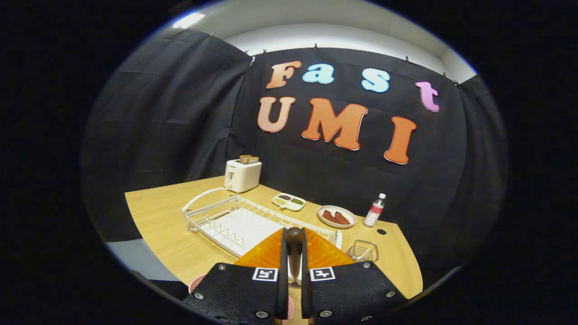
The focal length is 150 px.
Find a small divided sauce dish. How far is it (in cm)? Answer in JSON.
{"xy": [289, 201], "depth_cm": 66.7}
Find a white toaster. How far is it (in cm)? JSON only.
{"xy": [242, 174], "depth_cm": 61.9}
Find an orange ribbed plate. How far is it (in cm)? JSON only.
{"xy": [259, 255], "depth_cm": 8.7}
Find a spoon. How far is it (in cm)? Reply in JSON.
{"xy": [294, 255], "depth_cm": 11.2}
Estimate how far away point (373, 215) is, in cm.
54.4
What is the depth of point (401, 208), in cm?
63.9
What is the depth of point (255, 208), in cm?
54.2
